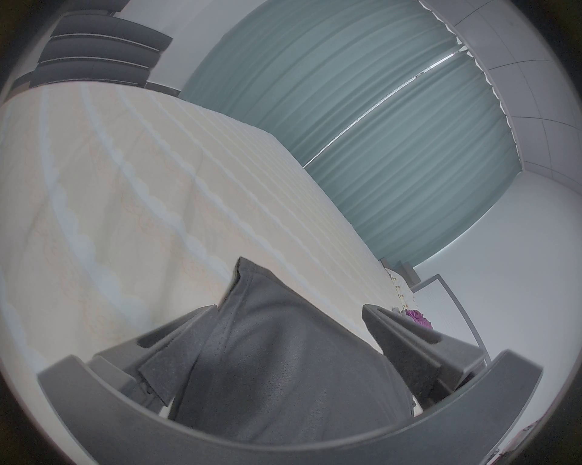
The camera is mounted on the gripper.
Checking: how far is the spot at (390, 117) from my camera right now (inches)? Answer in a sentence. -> In camera coordinates, the spot at (390, 117) has a depth of 39.6 inches.
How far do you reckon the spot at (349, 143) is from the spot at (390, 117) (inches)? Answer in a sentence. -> The segment joining the spot at (349, 143) and the spot at (390, 117) has a length of 17.9 inches.
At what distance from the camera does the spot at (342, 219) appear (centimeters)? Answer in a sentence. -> From the lens, the spot at (342, 219) is about 97.8 centimeters away.
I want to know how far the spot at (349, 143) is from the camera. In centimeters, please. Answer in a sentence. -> From where the picture was taken, the spot at (349, 143) is about 118.8 centimeters away.
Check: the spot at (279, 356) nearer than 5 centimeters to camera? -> No
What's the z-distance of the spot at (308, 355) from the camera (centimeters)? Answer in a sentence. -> The spot at (308, 355) appears at a camera distance of 13.9 centimeters.
